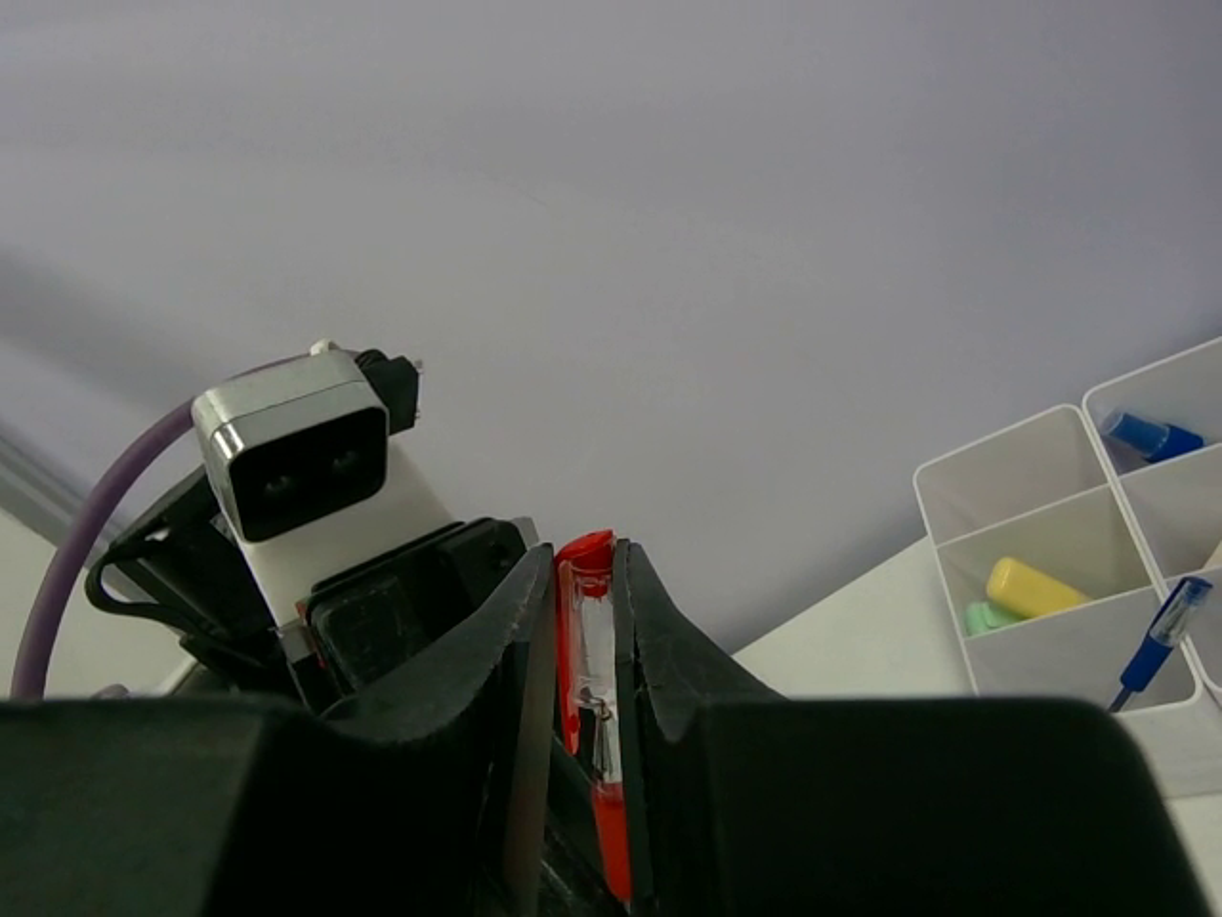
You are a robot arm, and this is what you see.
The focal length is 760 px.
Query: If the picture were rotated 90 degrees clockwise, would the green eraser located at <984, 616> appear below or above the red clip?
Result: below
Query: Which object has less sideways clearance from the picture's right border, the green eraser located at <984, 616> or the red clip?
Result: the green eraser
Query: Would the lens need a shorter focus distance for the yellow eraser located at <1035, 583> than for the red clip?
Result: no
